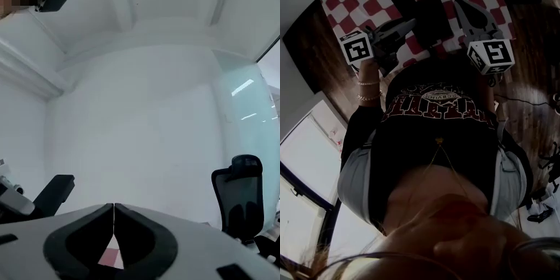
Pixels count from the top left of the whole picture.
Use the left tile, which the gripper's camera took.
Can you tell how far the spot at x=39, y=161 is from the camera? ~106.2 cm
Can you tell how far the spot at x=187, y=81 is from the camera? ~109.5 cm
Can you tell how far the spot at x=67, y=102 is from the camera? ~120.3 cm
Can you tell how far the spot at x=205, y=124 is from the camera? ~102.5 cm
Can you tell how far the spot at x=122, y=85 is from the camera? ~115.1 cm
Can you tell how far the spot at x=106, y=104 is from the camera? ~113.9 cm
